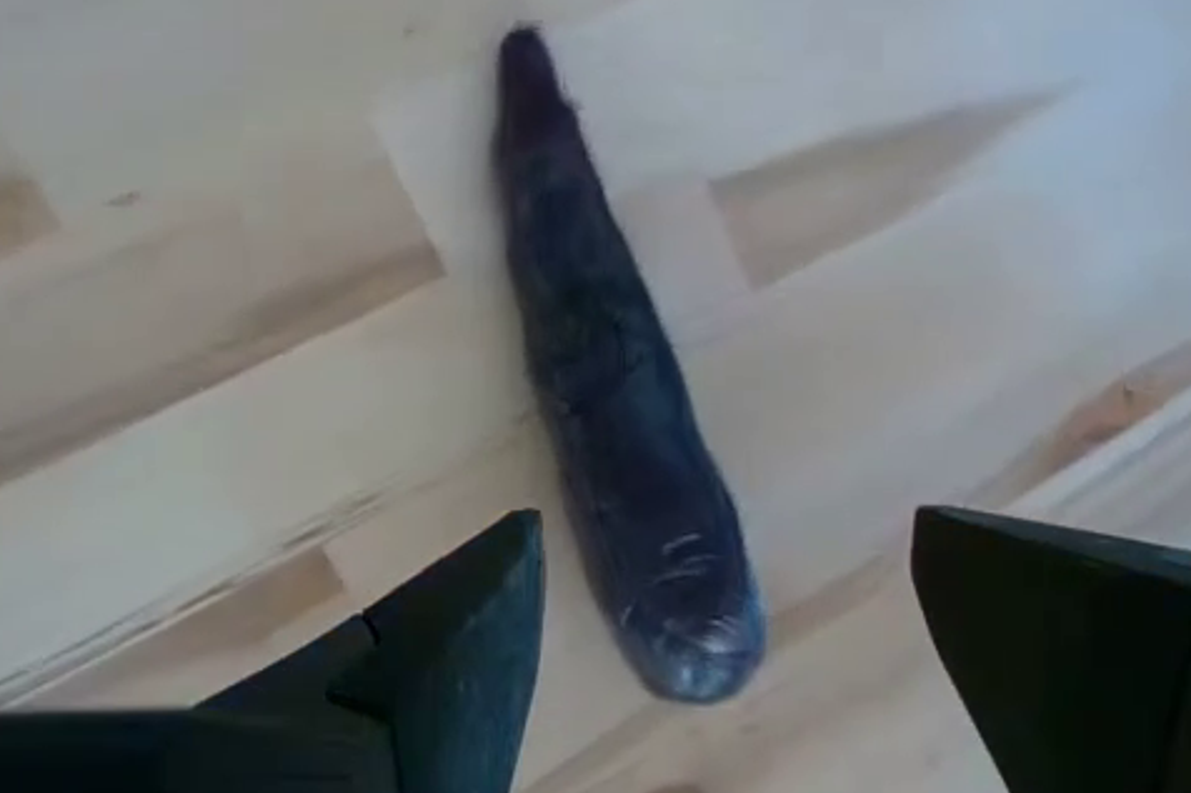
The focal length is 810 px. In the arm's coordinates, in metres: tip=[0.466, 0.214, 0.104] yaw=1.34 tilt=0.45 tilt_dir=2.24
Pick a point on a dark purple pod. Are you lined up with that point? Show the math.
Dark purple pod: pixel (606, 376)
Going straight down, the gripper lands at: (612, 479)
Error right in the picture: about 0.000 m
Error up in the picture: about 0.023 m
Picture right, in the arm's axes = (cos(yaw), sin(yaw)) = (cos(1.34), sin(1.34)) = (0.229, 0.973)
Picture up, in the arm's axes = (-sin(yaw), cos(yaw)) = (-0.973, 0.229)
Move = error right * picture right + error up * picture up = 0.000 * (0.229, 0.973) + 0.023 * (-0.973, 0.229) = (-0.022, 0.005) m
Goal = tip + move = (0.466, 0.214) + (-0.022, 0.005) = (0.444, 0.219) m
Length of the move = sqrt((-0.022)^2 + 0.005^2) = 0.023 m
Lined up (within 0.02 m)? 0.023 >= 0.02, so no
